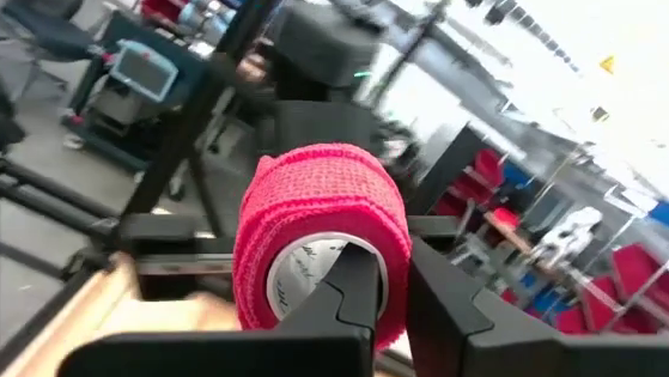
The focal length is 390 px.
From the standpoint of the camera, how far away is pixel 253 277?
96 millimetres

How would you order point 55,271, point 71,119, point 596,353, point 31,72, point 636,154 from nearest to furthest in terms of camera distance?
point 596,353, point 55,271, point 71,119, point 31,72, point 636,154

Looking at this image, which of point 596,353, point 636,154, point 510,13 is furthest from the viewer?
point 636,154

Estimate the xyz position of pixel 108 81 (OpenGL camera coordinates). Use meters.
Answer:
(-1.354, 0.640, -2.365)

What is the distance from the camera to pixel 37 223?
1803 millimetres

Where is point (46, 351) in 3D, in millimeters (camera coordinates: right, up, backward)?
(-340, -192, -472)

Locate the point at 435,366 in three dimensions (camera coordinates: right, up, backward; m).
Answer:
(0.019, -0.033, -0.071)

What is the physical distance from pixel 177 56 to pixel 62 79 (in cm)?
123.1

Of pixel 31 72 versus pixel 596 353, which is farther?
pixel 31 72

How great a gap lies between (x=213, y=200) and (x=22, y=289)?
1331mm

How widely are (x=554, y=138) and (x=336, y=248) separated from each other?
5.386m

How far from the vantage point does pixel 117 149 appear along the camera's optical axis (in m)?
2.431

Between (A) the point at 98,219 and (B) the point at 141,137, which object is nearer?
(A) the point at 98,219

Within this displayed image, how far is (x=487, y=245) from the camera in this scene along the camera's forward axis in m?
4.200

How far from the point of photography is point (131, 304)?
597mm

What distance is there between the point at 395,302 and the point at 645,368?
0.063 meters

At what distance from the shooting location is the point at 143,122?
2594mm

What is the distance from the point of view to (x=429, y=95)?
4.803m

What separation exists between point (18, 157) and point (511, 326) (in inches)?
101.62

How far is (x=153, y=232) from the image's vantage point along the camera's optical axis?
189 millimetres

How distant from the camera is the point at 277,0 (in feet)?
1.845

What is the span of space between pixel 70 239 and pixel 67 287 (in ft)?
5.000
